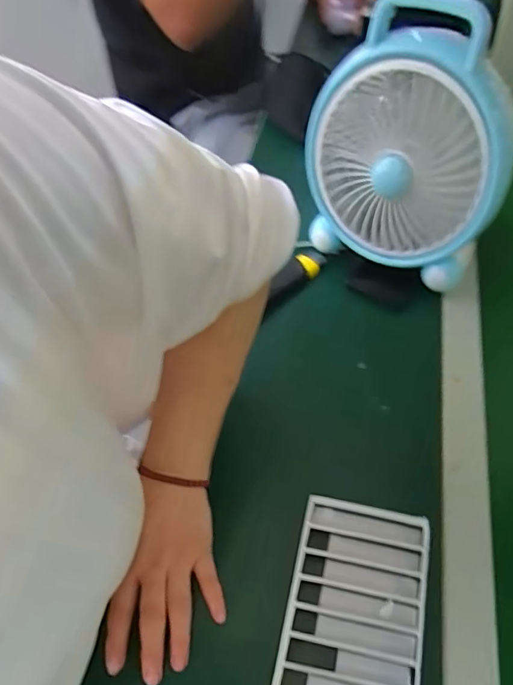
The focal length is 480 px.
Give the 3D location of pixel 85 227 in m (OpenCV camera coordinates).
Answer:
(-0.080, -0.050, 0.251)

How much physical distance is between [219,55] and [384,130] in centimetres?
82.9

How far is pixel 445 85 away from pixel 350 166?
12.1 cm

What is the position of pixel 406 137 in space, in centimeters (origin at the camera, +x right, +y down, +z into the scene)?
(15.1, -19.3, 52.0)

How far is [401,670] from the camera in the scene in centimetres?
31.7

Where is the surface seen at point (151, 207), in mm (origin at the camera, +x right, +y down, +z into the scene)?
(-55, -67, 282)

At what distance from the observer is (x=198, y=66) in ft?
4.17

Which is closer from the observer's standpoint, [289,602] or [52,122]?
[52,122]

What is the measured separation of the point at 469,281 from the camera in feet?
1.94

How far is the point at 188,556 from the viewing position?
1.237 ft

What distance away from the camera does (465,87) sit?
0.48 meters

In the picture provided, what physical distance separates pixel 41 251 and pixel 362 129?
41.2 cm

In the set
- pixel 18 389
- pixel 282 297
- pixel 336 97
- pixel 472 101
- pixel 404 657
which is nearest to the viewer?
pixel 18 389

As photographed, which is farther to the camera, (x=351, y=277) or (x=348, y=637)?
(x=351, y=277)

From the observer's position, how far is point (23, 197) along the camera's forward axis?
0.22m

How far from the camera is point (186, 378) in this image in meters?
0.41

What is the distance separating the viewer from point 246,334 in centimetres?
39.6

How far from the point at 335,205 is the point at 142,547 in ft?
1.45

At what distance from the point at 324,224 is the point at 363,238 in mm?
51

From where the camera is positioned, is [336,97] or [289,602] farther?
[336,97]

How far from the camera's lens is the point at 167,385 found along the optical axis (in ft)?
1.35

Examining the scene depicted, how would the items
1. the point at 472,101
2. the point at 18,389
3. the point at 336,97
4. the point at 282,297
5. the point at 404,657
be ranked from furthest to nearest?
the point at 282,297, the point at 336,97, the point at 472,101, the point at 404,657, the point at 18,389

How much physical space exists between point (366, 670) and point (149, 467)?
0.25 m
